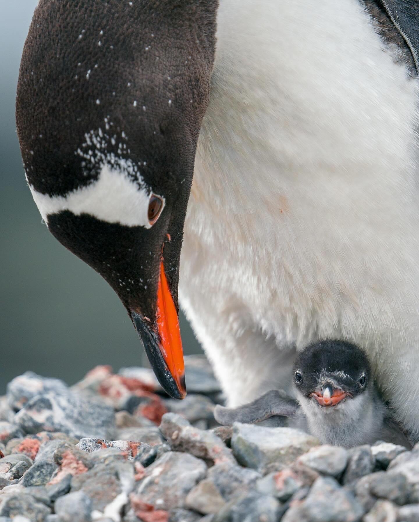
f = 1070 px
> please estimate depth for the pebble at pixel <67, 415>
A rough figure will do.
Around 55 centimeters
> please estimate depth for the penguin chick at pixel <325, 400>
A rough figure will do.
Around 45 centimeters
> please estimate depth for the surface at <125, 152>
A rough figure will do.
Around 39 centimeters
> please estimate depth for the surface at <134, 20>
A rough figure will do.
Around 41 centimeters
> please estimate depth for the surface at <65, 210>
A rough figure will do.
Around 40 centimeters
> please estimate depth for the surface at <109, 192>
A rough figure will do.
Around 39 centimeters
